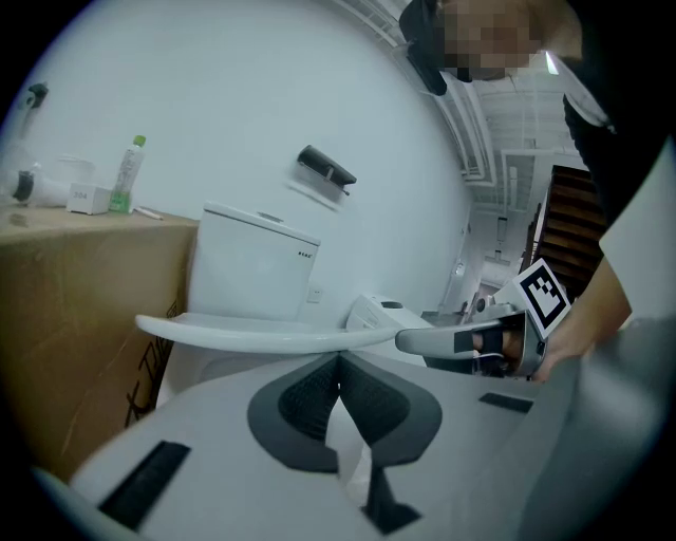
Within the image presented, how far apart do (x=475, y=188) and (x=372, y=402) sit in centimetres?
363.5

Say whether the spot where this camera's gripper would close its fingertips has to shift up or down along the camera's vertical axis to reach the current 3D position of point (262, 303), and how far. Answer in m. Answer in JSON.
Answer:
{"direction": "down", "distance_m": 0.043}

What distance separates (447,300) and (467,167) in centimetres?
218.4

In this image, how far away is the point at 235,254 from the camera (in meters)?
0.381

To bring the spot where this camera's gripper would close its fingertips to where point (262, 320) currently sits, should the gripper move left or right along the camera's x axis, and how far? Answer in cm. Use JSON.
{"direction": "left", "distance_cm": 22.1}

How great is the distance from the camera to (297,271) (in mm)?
496

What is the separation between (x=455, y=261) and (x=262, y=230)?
2.900 meters

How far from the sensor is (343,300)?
1.002 m

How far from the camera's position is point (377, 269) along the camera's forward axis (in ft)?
3.682

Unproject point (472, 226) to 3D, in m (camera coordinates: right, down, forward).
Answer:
(2.820, -0.938, 2.670)

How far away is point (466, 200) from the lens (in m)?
2.136

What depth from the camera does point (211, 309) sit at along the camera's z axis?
14.54 inches

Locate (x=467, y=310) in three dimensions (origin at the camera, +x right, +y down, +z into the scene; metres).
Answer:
(3.982, 1.173, 4.019)

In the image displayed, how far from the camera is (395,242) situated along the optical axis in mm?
1173

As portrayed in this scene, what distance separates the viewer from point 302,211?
709 millimetres

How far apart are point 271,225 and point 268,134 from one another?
18.61 inches

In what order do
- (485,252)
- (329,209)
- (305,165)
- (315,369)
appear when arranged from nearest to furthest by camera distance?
(315,369)
(305,165)
(329,209)
(485,252)

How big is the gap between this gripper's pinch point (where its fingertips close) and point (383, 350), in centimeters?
76.2

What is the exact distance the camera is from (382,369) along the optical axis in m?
0.076

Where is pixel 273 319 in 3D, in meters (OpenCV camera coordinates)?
(-0.204, 0.154, 0.481)

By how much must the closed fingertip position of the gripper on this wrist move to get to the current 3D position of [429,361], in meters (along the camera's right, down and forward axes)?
(0.100, 0.052, 0.046)

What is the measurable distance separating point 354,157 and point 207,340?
0.996m

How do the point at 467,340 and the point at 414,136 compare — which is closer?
the point at 467,340

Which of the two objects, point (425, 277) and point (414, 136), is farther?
point (425, 277)

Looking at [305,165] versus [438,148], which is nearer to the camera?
[305,165]

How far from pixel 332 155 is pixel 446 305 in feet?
9.850

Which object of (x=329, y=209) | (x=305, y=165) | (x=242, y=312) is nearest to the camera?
(x=242, y=312)
